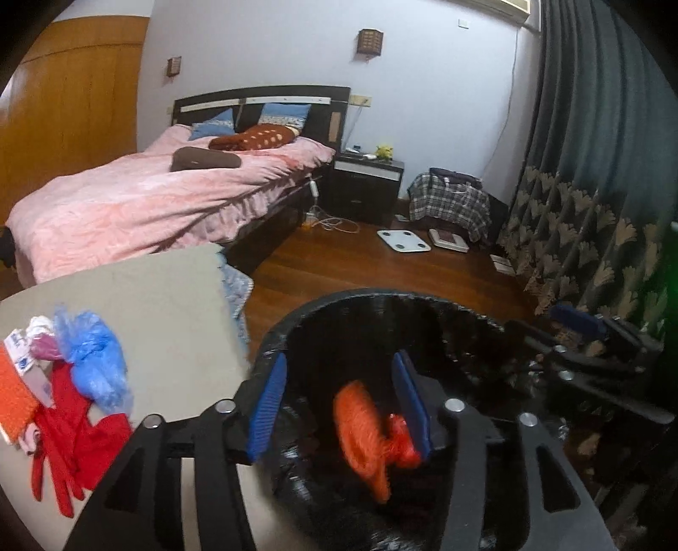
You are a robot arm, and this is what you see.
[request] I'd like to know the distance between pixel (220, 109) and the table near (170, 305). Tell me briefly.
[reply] The straight-line distance between pixel (220, 109) and the table near (170, 305) is 2446 mm.
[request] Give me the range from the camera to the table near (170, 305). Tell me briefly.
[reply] In this image, the depth of the table near (170, 305) is roughly 278 mm.
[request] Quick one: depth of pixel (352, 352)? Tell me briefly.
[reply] In this image, the depth of pixel (352, 352) is roughly 326 mm.
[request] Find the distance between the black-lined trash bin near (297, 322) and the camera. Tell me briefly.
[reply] The black-lined trash bin near (297, 322) is at a depth of 259 mm.
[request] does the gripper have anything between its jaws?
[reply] it doesn't seem to be holding anything, as the jaws are open and the orange and red items look to be down in the bin.
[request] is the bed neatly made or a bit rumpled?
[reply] it's a bit rumpled, with the pink cover lying unevenly over it.
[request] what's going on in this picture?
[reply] a gripper with blue-padded jaws is over a black-lined bin in a bedroom, with a pink-covered bed behind and a pale surface holding red gloves and a blue plastic bag to the left.
